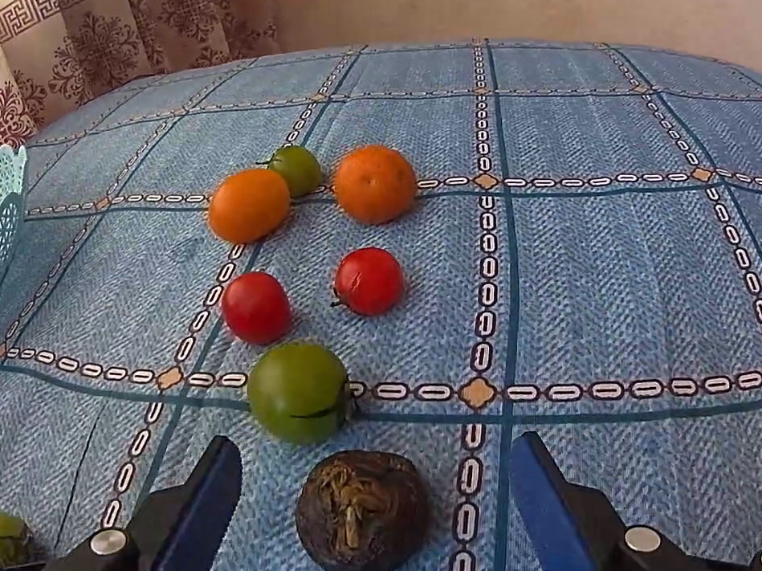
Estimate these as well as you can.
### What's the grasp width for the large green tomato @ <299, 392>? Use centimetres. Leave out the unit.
3.4

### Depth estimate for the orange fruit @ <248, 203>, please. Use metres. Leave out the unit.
0.235

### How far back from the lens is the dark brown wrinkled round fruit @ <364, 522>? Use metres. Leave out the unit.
0.126

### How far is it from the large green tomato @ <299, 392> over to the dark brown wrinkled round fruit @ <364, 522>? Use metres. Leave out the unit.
0.047

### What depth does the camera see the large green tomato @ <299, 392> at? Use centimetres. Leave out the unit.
15.3

